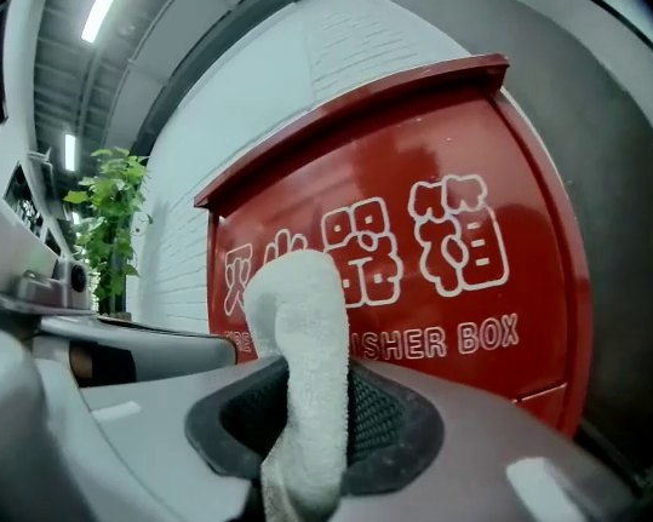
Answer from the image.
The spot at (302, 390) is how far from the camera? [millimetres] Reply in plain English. The spot at (302, 390) sits about 71 millimeters away.
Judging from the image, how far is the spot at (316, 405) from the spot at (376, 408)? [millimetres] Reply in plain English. My estimate is 26 millimeters.
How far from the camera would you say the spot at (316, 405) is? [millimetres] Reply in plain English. 69 millimeters from the camera.
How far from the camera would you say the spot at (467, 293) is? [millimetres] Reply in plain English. Around 85 millimeters.
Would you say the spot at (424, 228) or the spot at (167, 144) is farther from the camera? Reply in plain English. The spot at (167, 144) lies farther out.
